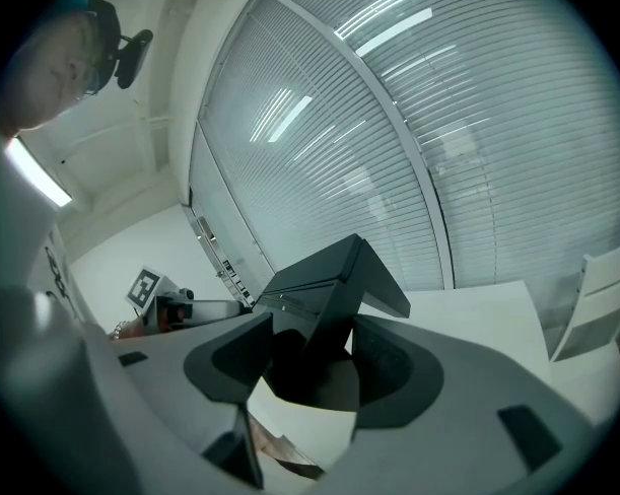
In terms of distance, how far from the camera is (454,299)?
370mm

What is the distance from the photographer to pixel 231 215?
1245mm

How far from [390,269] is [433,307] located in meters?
0.228

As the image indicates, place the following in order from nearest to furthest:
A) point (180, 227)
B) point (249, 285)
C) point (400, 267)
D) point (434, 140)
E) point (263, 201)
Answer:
1. point (434, 140)
2. point (400, 267)
3. point (263, 201)
4. point (249, 285)
5. point (180, 227)

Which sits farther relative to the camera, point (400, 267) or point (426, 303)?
point (400, 267)

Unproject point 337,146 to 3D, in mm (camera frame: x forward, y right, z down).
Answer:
(477, 95, -357)

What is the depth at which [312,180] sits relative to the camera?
0.614 m

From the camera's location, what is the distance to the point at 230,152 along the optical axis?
2.810 feet

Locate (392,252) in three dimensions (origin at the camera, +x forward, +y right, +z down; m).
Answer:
(0.547, 0.316, 0.019)

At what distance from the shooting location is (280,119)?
21.25 inches

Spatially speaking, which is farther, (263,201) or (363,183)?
(263,201)

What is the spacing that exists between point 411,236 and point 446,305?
0.260 m

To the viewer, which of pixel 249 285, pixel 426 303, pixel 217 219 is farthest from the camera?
pixel 249 285

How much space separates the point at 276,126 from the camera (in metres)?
0.570

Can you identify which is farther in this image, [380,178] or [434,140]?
[380,178]

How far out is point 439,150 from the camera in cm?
29.0

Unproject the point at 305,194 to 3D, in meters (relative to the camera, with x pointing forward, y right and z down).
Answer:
(0.671, -0.019, -0.242)

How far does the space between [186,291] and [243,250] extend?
1297 mm

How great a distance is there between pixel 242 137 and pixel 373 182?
78.2 cm

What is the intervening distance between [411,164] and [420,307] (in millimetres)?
452

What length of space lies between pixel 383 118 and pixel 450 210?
1.113 ft

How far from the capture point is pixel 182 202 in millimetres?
2497

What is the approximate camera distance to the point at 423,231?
0.435m
